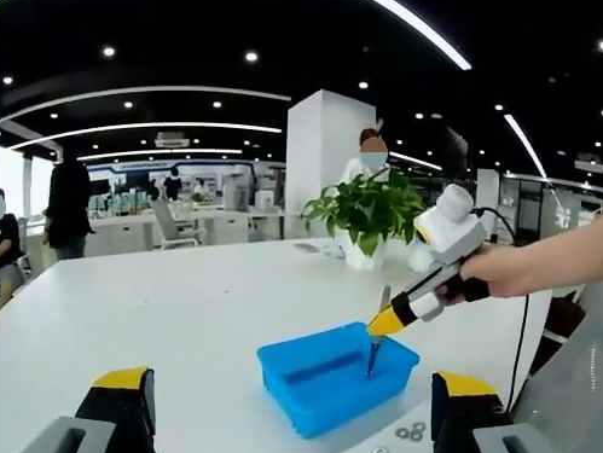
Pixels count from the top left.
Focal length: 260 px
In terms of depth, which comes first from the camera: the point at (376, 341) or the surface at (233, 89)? The point at (376, 341)
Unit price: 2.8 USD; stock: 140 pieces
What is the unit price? The unit price is 2.8 USD.
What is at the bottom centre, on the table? It is a blue plastic tray.
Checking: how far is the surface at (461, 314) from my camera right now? 18.5 inches
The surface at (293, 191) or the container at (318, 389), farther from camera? The surface at (293, 191)
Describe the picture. In a busy office, a hand holds a white, black and yellow device over a blue tray on a white table, with a leafy potted plant behind it.
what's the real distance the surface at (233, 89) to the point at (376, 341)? 157.8 inches
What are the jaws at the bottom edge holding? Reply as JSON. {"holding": null}
